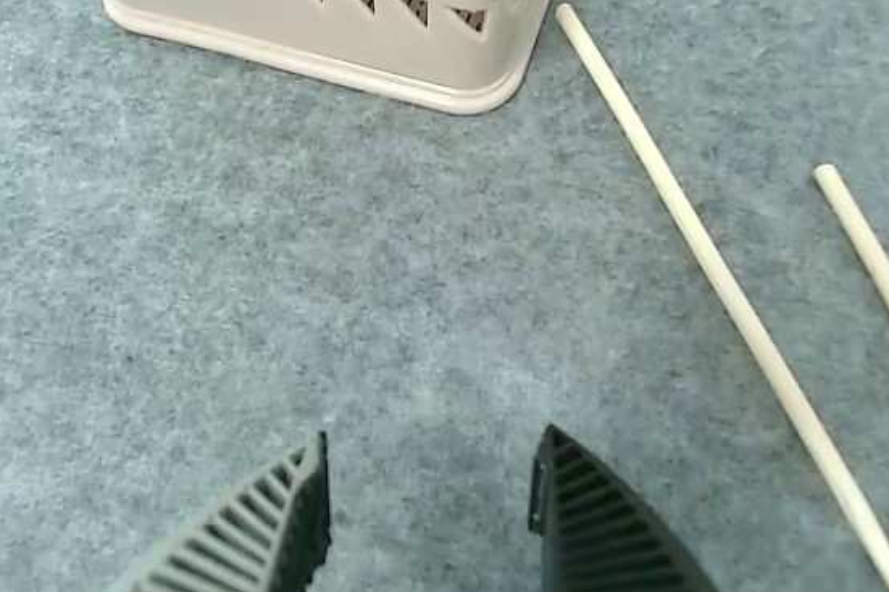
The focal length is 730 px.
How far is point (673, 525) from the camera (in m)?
0.18
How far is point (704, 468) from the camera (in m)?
0.18
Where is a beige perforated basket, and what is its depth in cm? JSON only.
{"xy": [431, 25], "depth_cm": 20.8}
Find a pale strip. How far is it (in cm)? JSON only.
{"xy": [854, 504], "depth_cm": 17.6}
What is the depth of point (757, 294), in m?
0.20
